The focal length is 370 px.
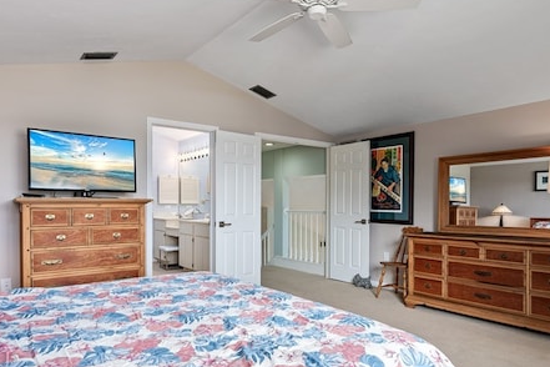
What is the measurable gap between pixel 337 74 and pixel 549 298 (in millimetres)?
2862

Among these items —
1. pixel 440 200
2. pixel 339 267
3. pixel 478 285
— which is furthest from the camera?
pixel 339 267

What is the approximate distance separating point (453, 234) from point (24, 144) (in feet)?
15.0

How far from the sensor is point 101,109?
3818 millimetres

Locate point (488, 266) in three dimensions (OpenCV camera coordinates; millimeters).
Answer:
(2044, 809, 3640)

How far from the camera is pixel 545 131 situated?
3828mm

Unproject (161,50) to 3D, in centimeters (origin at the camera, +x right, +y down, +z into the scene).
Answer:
(-117, -135, 383)

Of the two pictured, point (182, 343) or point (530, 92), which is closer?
point (182, 343)

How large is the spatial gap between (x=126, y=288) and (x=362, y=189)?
390cm

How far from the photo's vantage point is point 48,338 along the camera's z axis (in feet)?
4.18

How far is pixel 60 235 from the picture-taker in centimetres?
298

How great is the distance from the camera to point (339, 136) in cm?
581

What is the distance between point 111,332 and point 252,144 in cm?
369

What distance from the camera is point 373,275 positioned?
17.0 ft

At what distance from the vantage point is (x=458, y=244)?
3.88 m

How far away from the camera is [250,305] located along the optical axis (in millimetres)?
1763

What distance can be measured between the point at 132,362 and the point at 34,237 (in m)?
2.32

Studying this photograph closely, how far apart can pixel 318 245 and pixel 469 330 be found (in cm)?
313

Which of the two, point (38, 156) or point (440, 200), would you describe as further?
point (440, 200)

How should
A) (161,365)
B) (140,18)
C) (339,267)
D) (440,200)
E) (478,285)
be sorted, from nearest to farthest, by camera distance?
1. (161,365)
2. (140,18)
3. (478,285)
4. (440,200)
5. (339,267)

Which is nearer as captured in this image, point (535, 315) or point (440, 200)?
point (535, 315)

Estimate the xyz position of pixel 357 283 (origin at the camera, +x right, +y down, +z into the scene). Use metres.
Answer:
(1.13, 1.41, 5.13)

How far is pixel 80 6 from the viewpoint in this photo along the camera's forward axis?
2.51 metres
